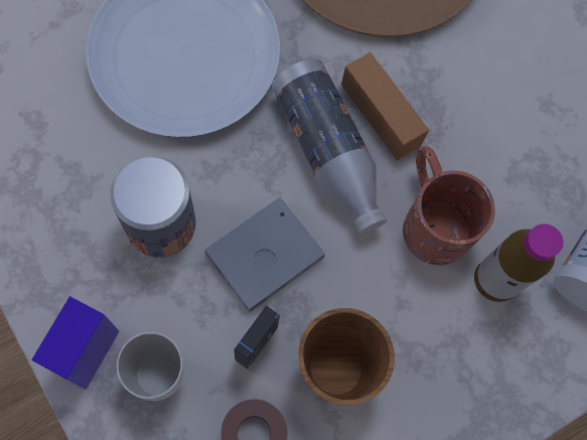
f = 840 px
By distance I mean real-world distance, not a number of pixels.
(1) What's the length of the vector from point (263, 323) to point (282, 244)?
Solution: Approx. 0.110 metres
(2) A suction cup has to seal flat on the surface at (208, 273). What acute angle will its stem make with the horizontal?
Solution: Approx. 90 degrees
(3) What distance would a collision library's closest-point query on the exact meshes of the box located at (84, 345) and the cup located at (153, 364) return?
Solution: Approx. 0.026 metres
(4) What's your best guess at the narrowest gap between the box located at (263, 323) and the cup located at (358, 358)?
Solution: Approx. 0.029 metres
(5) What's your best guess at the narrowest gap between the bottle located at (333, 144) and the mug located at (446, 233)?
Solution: Approx. 0.021 metres
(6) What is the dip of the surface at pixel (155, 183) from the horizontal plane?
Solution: Approx. 0 degrees
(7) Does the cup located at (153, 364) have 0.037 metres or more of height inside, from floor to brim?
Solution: Yes
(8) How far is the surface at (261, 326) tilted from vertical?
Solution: Approx. 90 degrees
